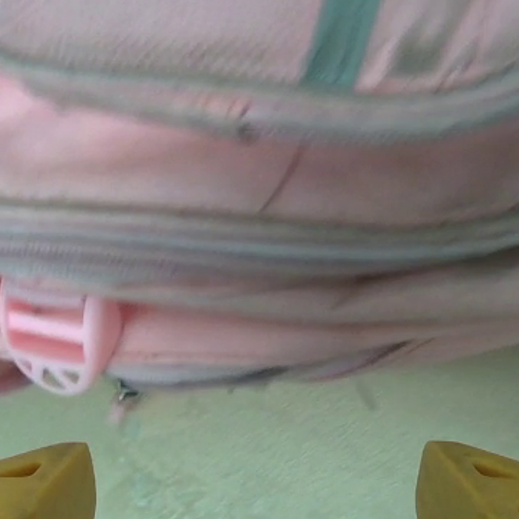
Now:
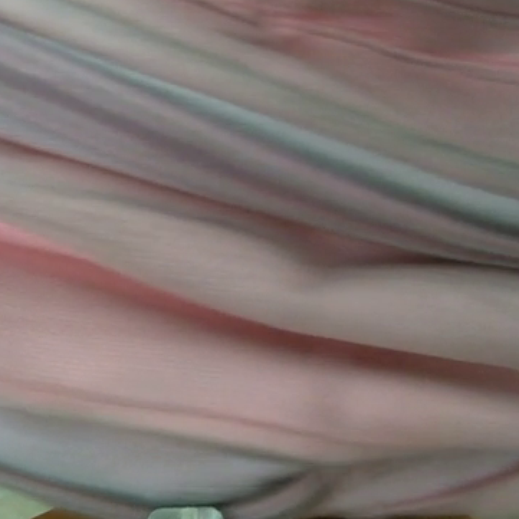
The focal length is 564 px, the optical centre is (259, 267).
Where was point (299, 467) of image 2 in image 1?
moved
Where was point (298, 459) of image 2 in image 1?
moved
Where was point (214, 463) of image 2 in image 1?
moved
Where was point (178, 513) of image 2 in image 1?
moved
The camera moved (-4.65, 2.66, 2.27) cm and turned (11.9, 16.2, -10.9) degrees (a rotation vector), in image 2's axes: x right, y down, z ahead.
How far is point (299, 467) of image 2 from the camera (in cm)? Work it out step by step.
Match in image 1: it moved, so can't triangulate
Depth ≈ 7.7 cm
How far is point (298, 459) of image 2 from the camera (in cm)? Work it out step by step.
Match in image 1: it moved, so can't triangulate
Depth ≈ 7.7 cm
